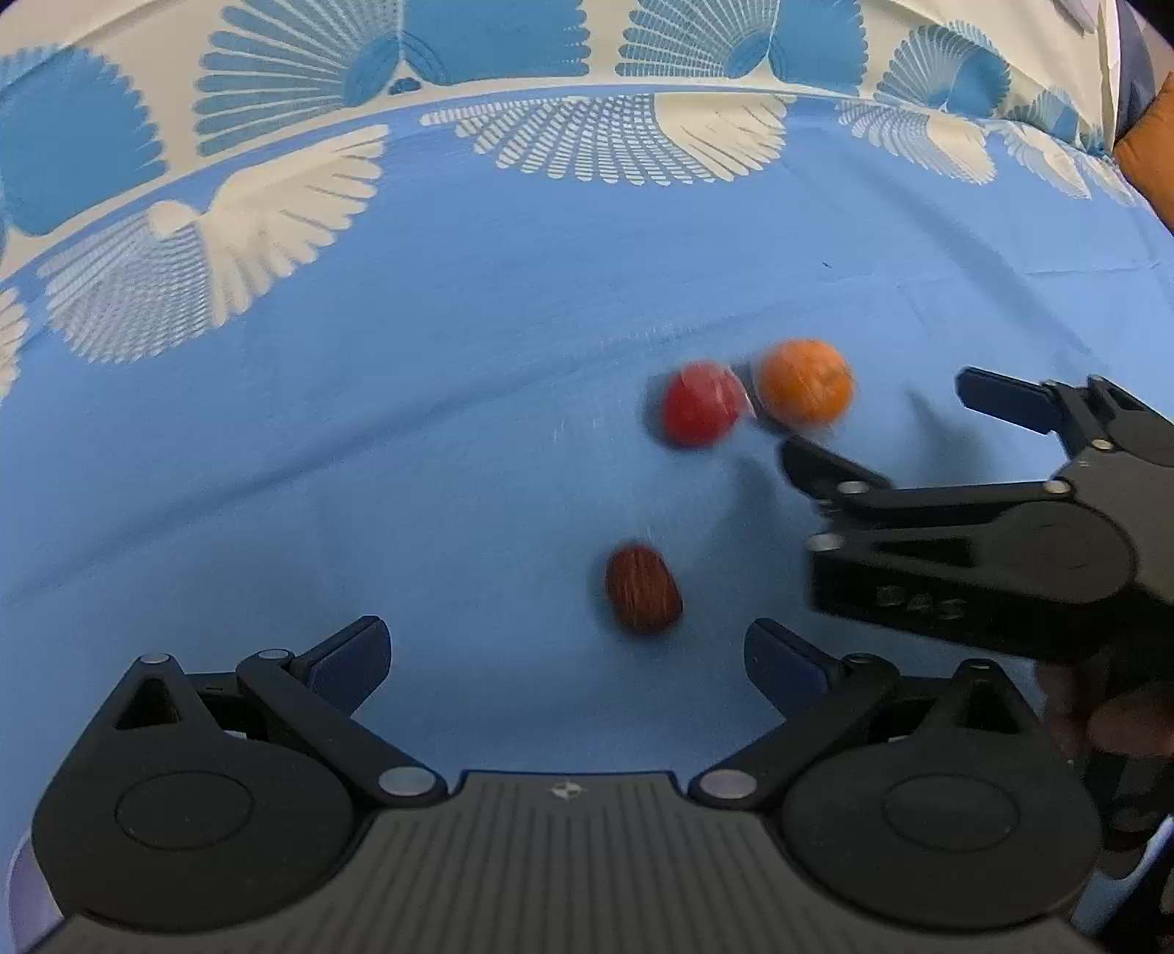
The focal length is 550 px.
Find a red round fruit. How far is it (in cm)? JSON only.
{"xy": [699, 414], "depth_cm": 19.1}
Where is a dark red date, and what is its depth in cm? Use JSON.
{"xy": [643, 599], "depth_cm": 16.8}
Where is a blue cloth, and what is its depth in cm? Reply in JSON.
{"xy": [367, 441], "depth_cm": 20.0}
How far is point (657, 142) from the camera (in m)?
0.296
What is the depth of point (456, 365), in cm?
21.6
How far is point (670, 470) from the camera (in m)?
0.198
